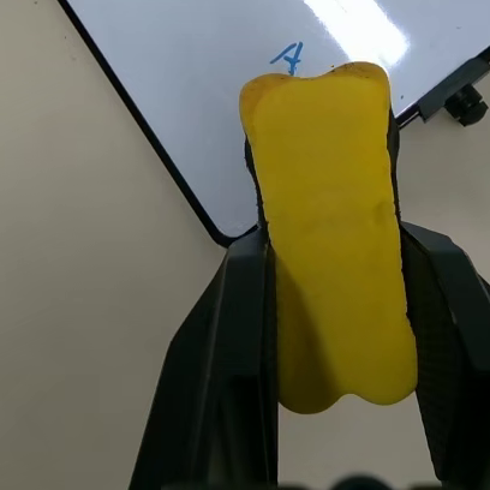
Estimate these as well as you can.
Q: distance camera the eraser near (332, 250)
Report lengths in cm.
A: 8.3 centimetres
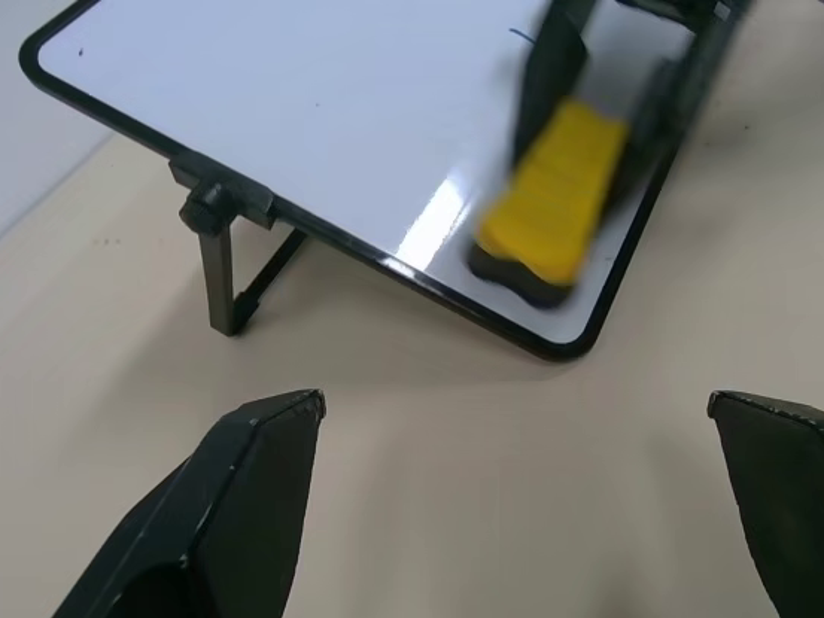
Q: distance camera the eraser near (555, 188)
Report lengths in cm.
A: 17.4 centimetres
